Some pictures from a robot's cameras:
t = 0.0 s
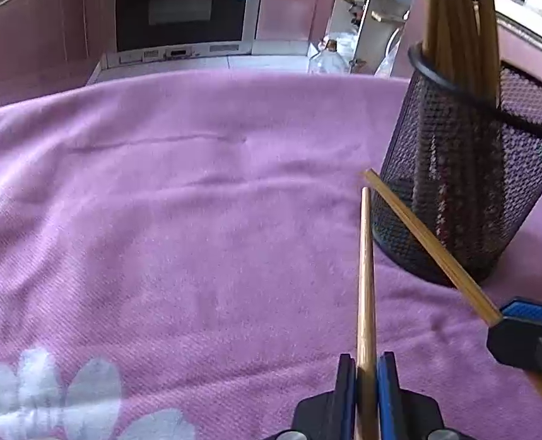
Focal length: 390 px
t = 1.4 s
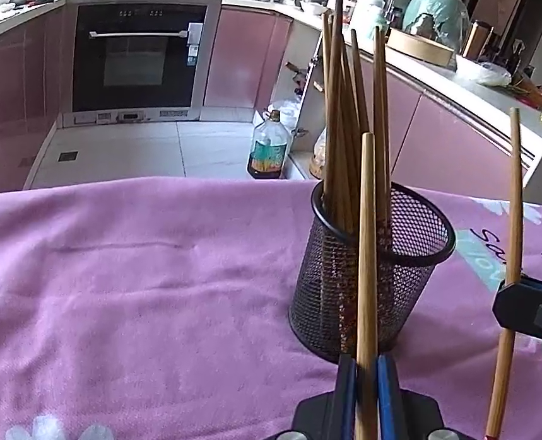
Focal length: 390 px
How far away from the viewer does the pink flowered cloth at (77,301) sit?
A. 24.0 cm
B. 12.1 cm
A.

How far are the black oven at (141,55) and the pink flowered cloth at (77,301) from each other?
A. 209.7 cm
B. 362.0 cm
A.

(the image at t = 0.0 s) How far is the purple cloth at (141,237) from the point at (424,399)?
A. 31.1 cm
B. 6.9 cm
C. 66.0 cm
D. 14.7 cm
D.

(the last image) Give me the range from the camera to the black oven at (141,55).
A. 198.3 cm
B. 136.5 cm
A.

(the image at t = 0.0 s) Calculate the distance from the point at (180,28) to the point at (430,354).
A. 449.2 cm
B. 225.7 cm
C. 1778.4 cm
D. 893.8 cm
B.

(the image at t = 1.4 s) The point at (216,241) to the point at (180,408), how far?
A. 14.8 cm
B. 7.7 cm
A.

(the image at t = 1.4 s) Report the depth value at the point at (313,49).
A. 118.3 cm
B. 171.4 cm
B.

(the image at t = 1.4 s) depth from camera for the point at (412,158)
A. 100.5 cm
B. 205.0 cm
A.

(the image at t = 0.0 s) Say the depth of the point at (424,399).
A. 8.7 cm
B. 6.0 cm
A.

